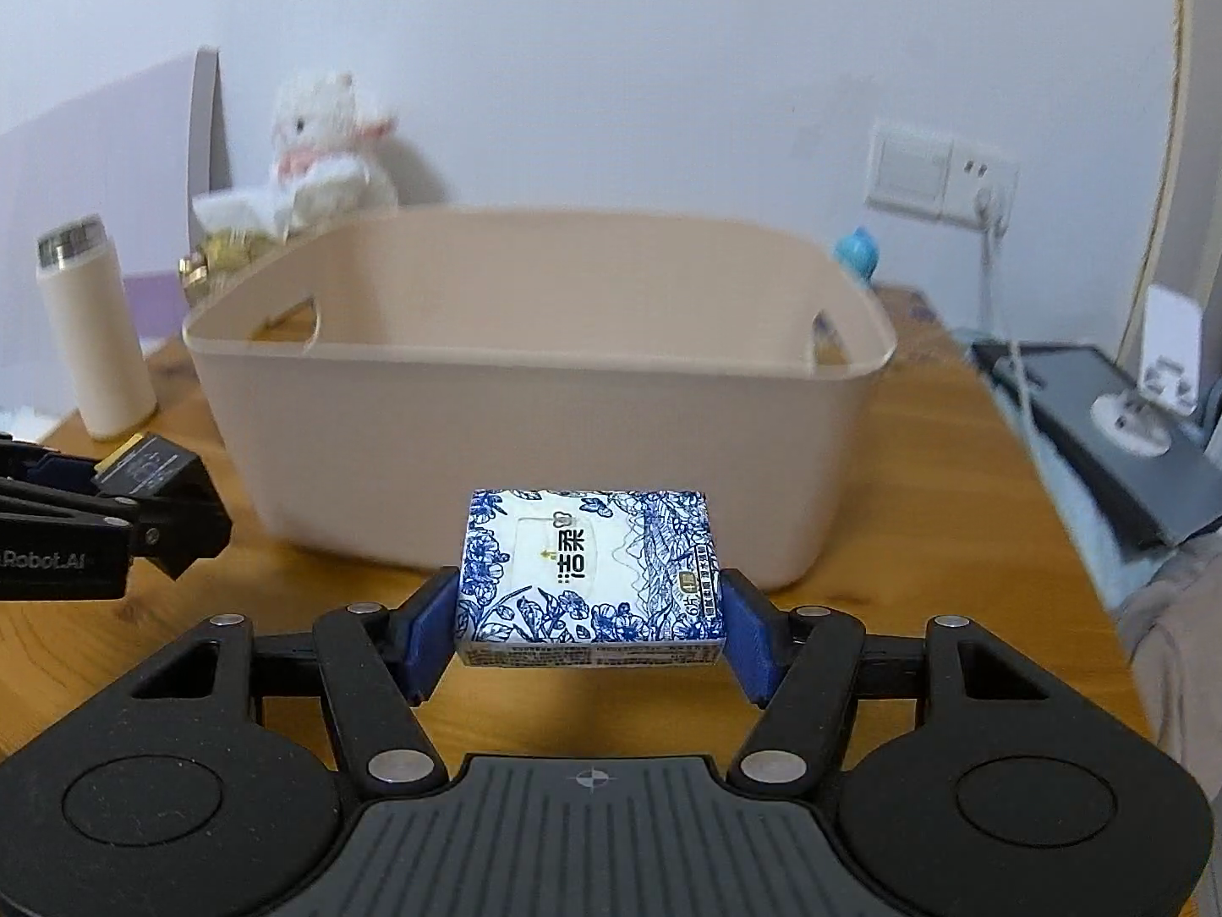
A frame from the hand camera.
Before I pick it up, is the blue-and-white tissue pack wider than 2 centimetres?
a. Yes
b. No
a. Yes
Which is closer to where the photo was taken from, the beige storage bin or the blue-and-white tissue pack?
a. the blue-and-white tissue pack
b. the beige storage bin
a. the blue-and-white tissue pack
